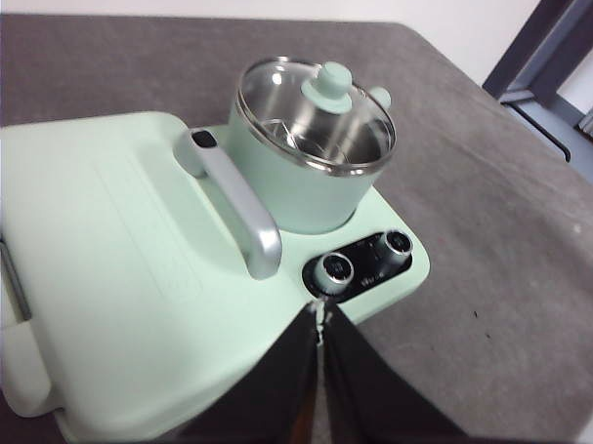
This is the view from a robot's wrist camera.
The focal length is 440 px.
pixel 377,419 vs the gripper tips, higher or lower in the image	lower
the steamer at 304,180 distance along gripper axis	25 centimetres
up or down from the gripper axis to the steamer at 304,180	down
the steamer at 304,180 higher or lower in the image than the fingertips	higher
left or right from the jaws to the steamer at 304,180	left
